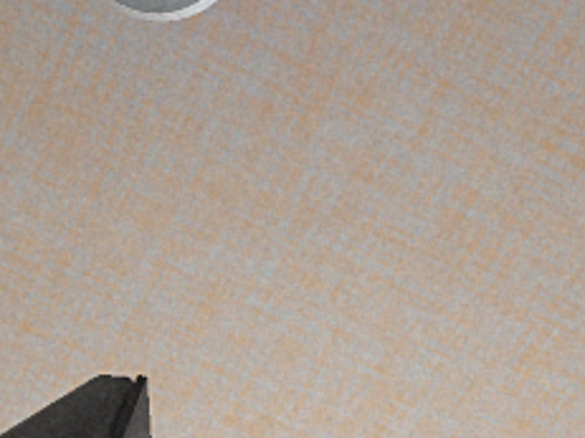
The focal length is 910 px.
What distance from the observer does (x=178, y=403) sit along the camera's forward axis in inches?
22.30

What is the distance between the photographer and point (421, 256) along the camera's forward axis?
1.687 ft

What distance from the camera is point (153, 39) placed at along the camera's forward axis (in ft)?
1.530

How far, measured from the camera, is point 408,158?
48.8 cm

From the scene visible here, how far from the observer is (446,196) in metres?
0.497
